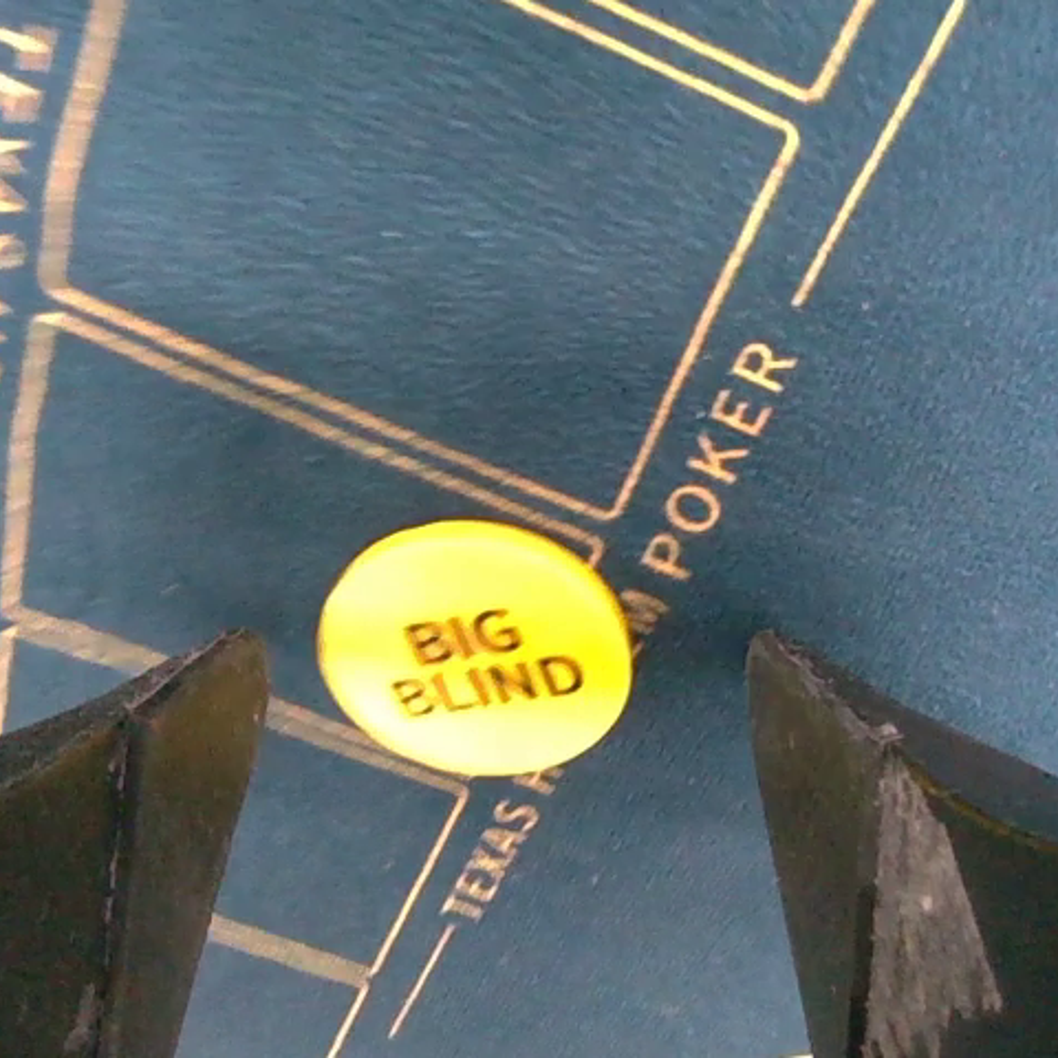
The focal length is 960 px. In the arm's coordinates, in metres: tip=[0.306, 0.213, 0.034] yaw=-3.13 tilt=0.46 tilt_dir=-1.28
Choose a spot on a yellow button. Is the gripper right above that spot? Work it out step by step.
Yellow button: pixel (474, 649)
Where the gripper would land: (502, 643)
Gap right in the picture ≈ -0.004 m
Gap up in the picture ≈ -0.002 m
Picture right, in the arm's axes = (cos(yaw), sin(yaw)) = (cos(-3.13), sin(-3.13)) = (-1.000, -0.012)
Picture up, in the arm's axes = (-sin(yaw), cos(yaw)) = (0.012, -1.000)
Move = gap right * picture right + gap up * picture up = -0.004 * (-1.000, -0.012) + (-0.002) * (0.012, -1.000) = (0.004, 0.002) m
Target = tip + move = (0.306, 0.213) + (0.004, 0.002) = (0.310, 0.215) m
Distance to move = sqrt(0.004^2 + 0.002^2) = 0.004 m
Lined up (within 0.02 m)? 0.004 < 0.02, so yes
